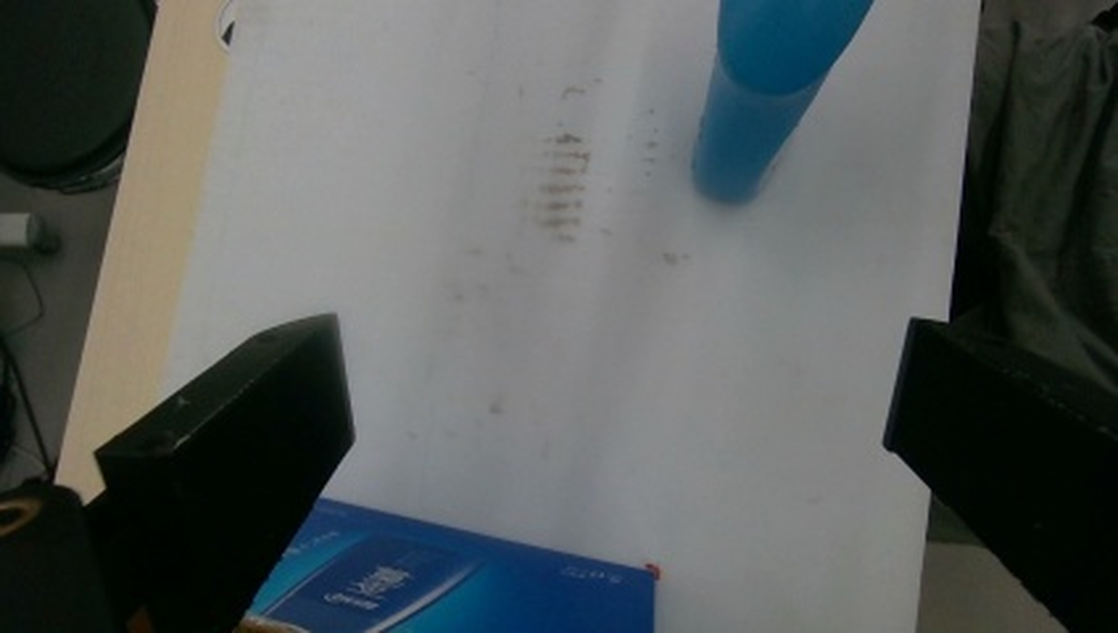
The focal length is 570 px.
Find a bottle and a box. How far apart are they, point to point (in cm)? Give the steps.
Bottle: pixel (787, 38), depth ≈ 20.0 cm
Box: pixel (378, 573), depth ≈ 26.4 cm
Offset across the image ≈ 27.2 cm
Depth offset = 26.4 − 20.0 = 6.4 cm
Distance = √(offset across the image² + depth offset²) = √(27.2² + 6.4²) = 27.9 cm
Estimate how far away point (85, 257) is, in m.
1.25
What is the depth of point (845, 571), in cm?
32.4
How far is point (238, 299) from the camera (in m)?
0.40
